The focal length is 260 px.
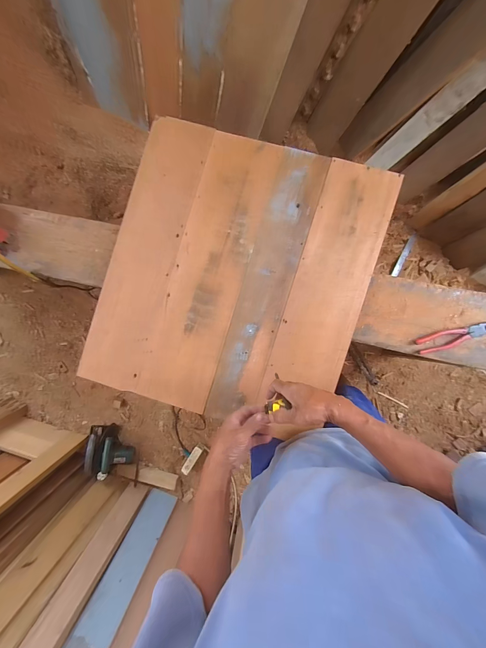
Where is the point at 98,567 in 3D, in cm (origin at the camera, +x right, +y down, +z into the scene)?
(-58.0, 98.2, 105.5)

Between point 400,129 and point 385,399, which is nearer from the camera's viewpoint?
point 400,129

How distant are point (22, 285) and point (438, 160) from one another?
76.92 inches

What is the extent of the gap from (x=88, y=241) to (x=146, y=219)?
18.6 cm

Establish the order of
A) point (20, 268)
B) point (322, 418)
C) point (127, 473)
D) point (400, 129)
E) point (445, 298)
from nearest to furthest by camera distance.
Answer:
point (322, 418)
point (445, 298)
point (20, 268)
point (400, 129)
point (127, 473)

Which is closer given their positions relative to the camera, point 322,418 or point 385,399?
point 322,418

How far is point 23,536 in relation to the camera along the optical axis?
103.0 cm

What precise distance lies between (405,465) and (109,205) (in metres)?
1.224

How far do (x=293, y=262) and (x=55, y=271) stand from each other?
0.649 meters

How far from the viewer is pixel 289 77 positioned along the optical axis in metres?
0.671

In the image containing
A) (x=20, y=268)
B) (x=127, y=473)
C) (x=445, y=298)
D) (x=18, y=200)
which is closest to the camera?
(x=445, y=298)

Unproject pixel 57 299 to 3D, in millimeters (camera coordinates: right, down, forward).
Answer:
(-993, -130, 1401)

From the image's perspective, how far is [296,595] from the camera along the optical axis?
225 millimetres

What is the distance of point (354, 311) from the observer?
641 millimetres

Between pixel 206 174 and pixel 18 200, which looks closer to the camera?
pixel 206 174

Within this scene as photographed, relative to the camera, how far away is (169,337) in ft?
2.210

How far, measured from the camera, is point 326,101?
79.2 centimetres

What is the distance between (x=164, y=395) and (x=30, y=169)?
119.4cm

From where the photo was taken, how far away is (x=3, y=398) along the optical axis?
56.41 inches

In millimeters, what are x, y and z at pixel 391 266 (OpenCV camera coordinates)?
(613, -237, 1079)

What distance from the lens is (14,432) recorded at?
131.1cm

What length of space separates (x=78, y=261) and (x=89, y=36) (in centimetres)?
63.3

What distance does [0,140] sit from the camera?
1.105 metres
